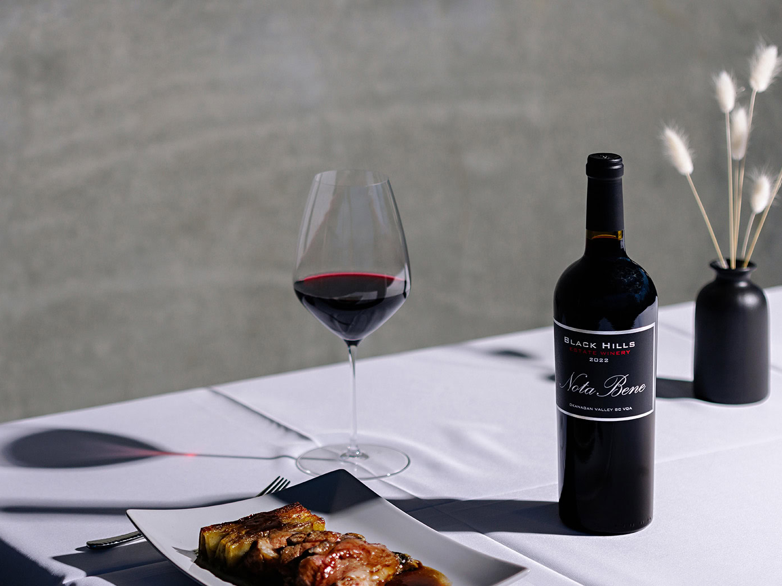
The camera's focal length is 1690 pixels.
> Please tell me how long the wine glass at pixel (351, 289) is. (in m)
around 0.26 m
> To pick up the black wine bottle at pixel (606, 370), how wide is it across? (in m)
About 0.08 m.
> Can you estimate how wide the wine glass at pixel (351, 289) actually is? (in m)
About 0.10 m, judging by the image.
